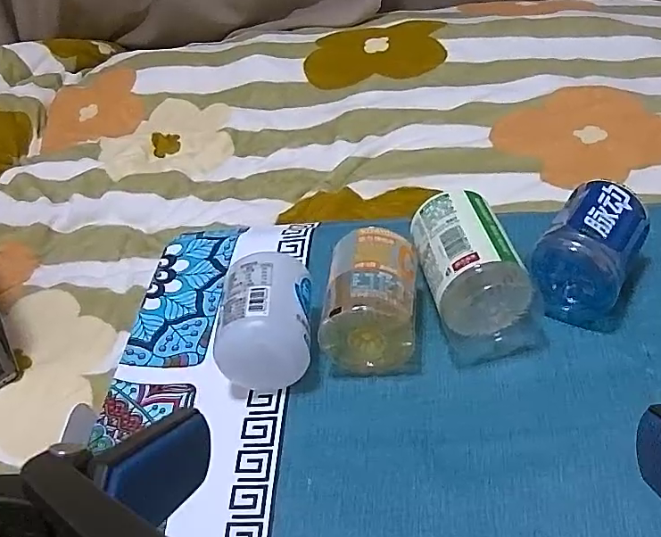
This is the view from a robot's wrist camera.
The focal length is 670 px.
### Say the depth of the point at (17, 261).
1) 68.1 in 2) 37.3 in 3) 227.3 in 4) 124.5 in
2)

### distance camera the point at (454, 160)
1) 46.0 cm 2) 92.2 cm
2)

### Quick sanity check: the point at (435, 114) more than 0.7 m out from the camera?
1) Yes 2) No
1)

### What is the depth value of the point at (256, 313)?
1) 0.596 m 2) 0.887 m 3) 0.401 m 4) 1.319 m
3)

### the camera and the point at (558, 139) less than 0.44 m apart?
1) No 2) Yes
1)

